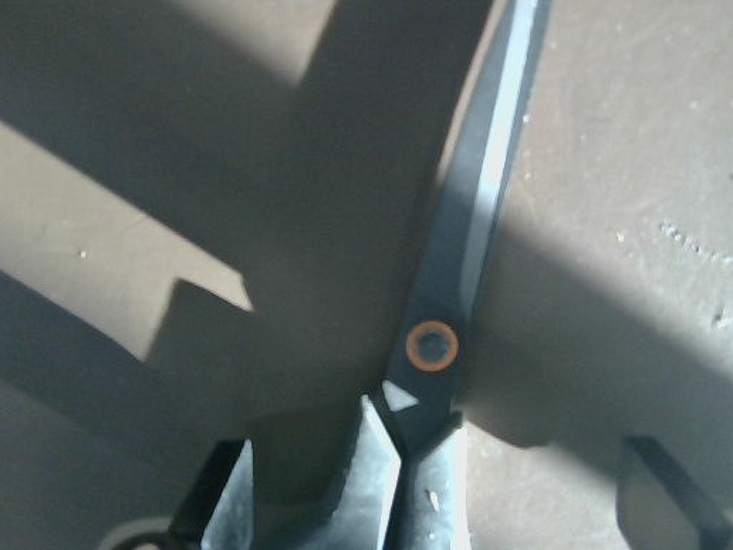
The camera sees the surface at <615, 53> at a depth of 0.128 meters.
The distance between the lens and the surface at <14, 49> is 0.134 meters.
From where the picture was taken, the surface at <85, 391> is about 0.147 meters away.
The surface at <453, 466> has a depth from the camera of 0.133 meters.
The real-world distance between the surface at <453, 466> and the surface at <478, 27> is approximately 0.087 meters.
